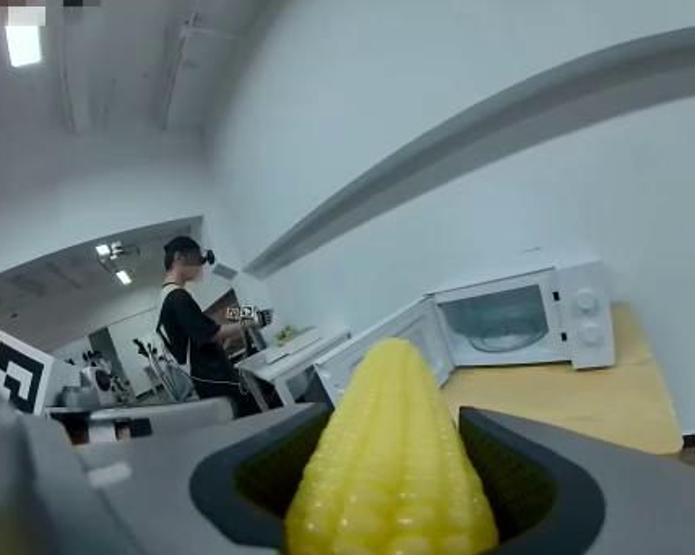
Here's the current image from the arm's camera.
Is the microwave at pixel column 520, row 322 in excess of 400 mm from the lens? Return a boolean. True
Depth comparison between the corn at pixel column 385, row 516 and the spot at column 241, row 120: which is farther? The spot at column 241, row 120
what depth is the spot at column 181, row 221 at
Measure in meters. 2.310 m
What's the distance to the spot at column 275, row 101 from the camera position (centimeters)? 135.5 cm
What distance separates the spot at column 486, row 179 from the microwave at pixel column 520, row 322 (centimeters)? 52.2 cm
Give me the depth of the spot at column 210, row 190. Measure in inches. 96.2 in
